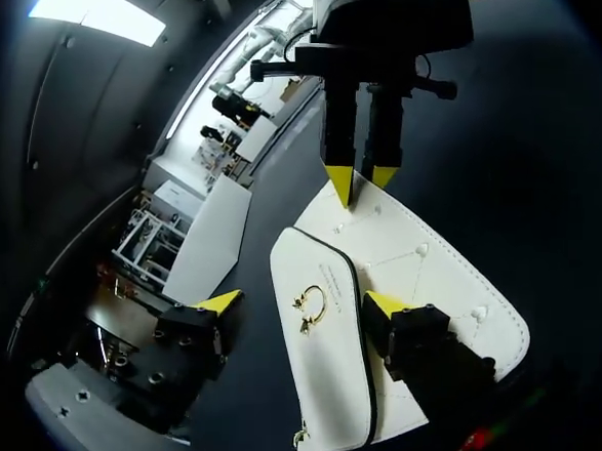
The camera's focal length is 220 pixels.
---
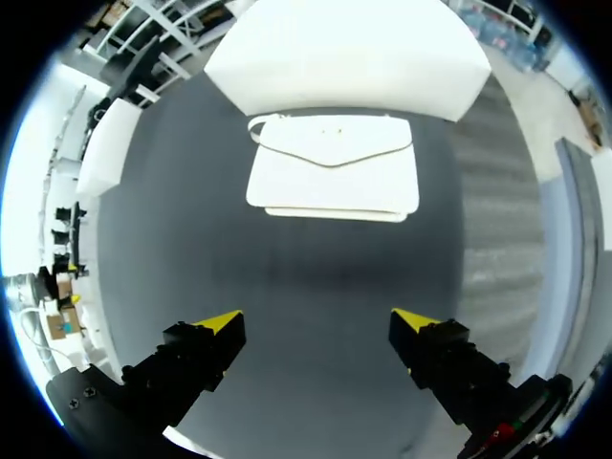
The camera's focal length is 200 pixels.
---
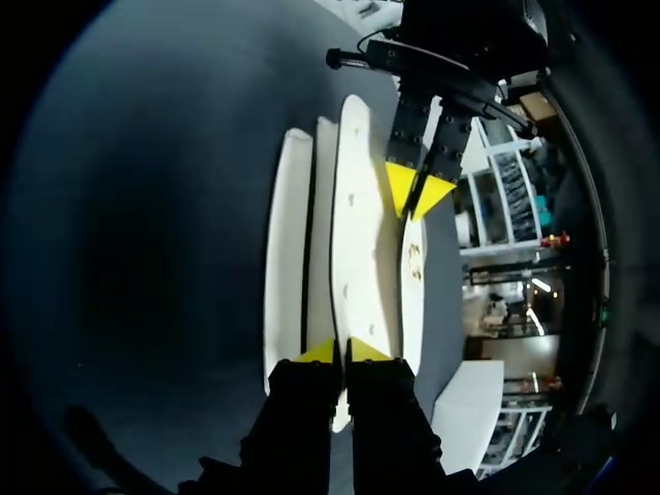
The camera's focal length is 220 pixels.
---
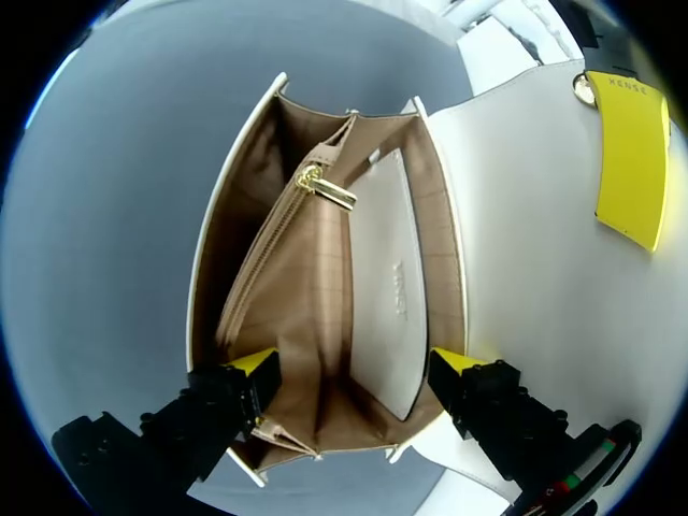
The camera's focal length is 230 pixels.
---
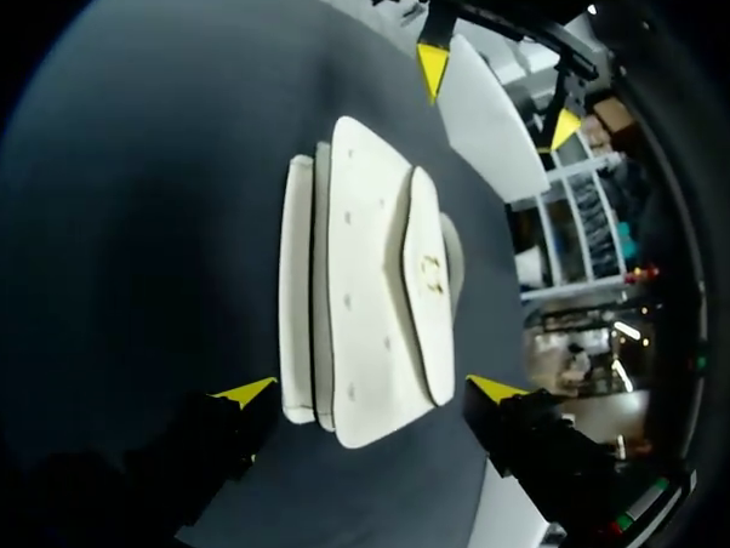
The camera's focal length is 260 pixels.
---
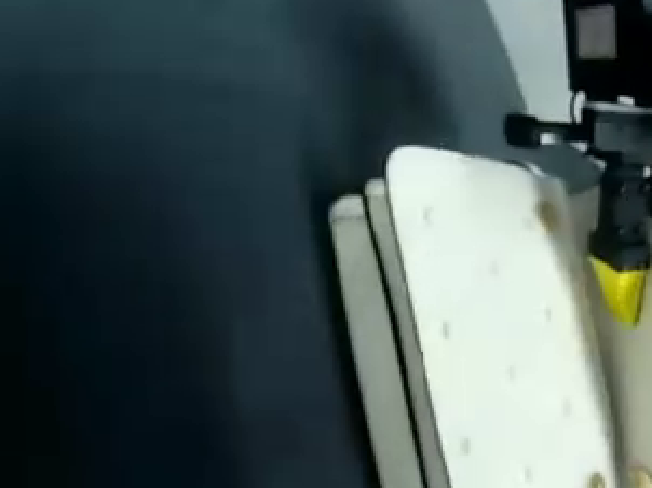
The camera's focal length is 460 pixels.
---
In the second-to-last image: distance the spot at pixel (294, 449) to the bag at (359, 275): 0.13 m
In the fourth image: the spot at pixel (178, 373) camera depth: 0.14 m
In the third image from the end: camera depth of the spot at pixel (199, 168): 0.15 m
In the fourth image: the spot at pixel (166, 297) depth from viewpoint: 0.14 m
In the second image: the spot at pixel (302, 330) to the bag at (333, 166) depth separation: 0.06 m
